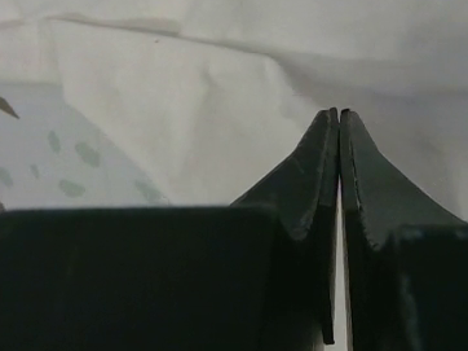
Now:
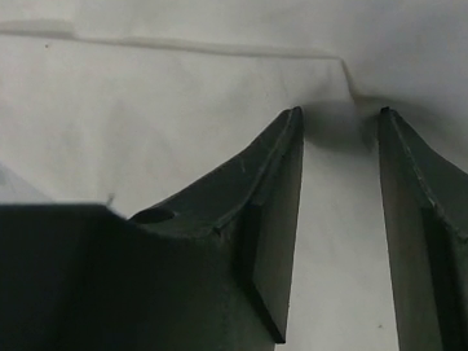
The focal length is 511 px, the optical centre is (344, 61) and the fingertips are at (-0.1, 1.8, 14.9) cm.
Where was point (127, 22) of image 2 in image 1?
[225, 25]
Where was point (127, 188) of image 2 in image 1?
[205, 168]
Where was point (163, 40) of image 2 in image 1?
[251, 43]
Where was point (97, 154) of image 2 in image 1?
[184, 135]
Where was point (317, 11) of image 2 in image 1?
[383, 23]
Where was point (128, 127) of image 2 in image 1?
[213, 114]
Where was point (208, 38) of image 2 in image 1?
[290, 42]
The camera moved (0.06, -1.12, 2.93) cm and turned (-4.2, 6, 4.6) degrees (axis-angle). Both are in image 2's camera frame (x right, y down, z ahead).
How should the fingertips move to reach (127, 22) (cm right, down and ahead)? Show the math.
Same point in image 1: (225, 25)
Lens distortion: small
With the camera's turn undone = (225, 25) rotated by (4.2, -6, -4.6) degrees = (162, -2)
Parallax in x = 162 − 127 = 35 px
Pixels from centre = 162 − 344 = -182 px
Depth = (focal length × move right − pixels from centre × move ahead) ÷ parallax = (511 × 0.06 − (-182) × 2.93) ÷ 35 = (30.66 − (-533.26)) ÷ 35 = 563.92 ÷ 35 = 16.1 cm
Right of the camera = (x − centre x) × depth ÷ focal length = (127 − 344) × 16.1 ÷ 511 = -6.8 cm
Down from the camera = (y − centre y) × depth ÷ focal length = (22 − 61) × 16.1 ÷ 511 = -1.2 cm
Offset = (right, down, depth) − fingertips = (-6.8, -1.2, 16.1) − (-0.1, 1.8, 14.9) = (-6.7, -3.0, 1.2) cm
Between the fingers? no
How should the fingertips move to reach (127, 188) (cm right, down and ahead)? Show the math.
Same point in image 1: (205, 168)
Lens distortion: small
With the camera's turn undone = (205, 168) rotated by (4.2, -6, -4.6) degrees = (156, 145)
Parallax in y = 145 − 188 = -43 px
Pixels from centre = 145 − 61 = 84 px
Depth = (focal length × move down − pixels from centre × move ahead) ÷ parallax = (511 × (-1.12) − 84 × 2.93) ÷ (-43) = (-572.32 − 246.12) ÷ (-43) = -818.44 ÷ (-43) = 19.0 cm
Right of the camera = (x − centre x) × depth ÷ focal length = (127 − 344) × 19.0 ÷ 511 = -8.1 cm
Down from the camera = (y − centre y) × depth ÷ focal length = (188 − 61) × 19.0 ÷ 511 = 4.7 cm
Offset = (right, down, depth) − fingertips = (-8.1, 4.7, 19.0) − (-0.1, 1.8, 14.9) = (-8.0, 2.9, 4.1) cm
Between the fingers? no
